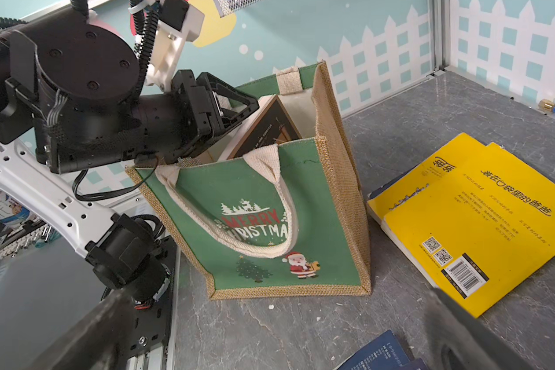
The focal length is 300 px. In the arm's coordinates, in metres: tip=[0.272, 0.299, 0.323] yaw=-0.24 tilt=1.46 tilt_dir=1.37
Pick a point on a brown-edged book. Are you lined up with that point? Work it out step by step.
Brown-edged book: at (267, 127)
Where the gripper would land if lowered vertically: below the image
Gap right in the image ≈ -0.048 m
Gap up in the image ≈ 0.275 m
Image right, in the arm's axes = (cos(yaw), sin(yaw)) = (cos(-0.24), sin(-0.24)) = (0.971, -0.238)
Image up, in the arm's axes = (-sin(yaw), cos(yaw)) = (0.238, 0.971)
Move = gap right × image right + gap up × image up = -0.048 × (0.971, -0.238) + 0.275 × (0.238, 0.971) = (0.019, 0.278) m
Goal = tip + move = (0.272, 0.299) + (0.019, 0.278) = (0.291, 0.577) m
Distance to move = √(0.019² + 0.278²) = 0.279 m
Lined up (within 0.02 m)? 0.279 ≥ 0.02, so no
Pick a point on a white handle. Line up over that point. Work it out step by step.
White handle: at (264, 160)
Where the gripper would land if lowered vertically: below the image
Gap right in the image ≈ -0.041 m
Gap up in the image ≈ 0.186 m
Image right, in the arm's axes = (cos(yaw), sin(yaw)) = (cos(-0.24), sin(-0.24)) = (0.971, -0.238)
Image up, in the arm's axes = (-sin(yaw), cos(yaw)) = (0.238, 0.971)
Move = gap right × image right + gap up × image up = -0.041 × (0.971, -0.238) + 0.186 × (0.238, 0.971) = (0.004, 0.190) m
Goal = tip + move = (0.272, 0.299) + (0.004, 0.190) = (0.276, 0.489) m
Distance to move = √(0.004² + 0.190²) = 0.190 m
Already lined up (within 0.02 m)? 0.190 ≥ 0.02, so no
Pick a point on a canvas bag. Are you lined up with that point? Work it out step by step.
Canvas bag: at (261, 215)
Where the gripper would land if lowered vertically: below the image
Gap right in the image ≈ -0.076 m
Gap up in the image ≈ 0.205 m
Image right, in the arm's axes = (cos(yaw), sin(yaw)) = (cos(-0.24), sin(-0.24)) = (0.971, -0.238)
Image up, in the arm's axes = (-sin(yaw), cos(yaw)) = (0.238, 0.971)
Move = gap right × image right + gap up × image up = -0.076 × (0.971, -0.238) + 0.205 × (0.238, 0.971) = (-0.025, 0.217) m
Goal = tip + move = (0.272, 0.299) + (-0.025, 0.217) = (0.247, 0.516) m
Distance to move = √((-0.025)² + 0.217²) = 0.218 m
Lined up (within 0.02 m)? 0.218 ≥ 0.02, so no
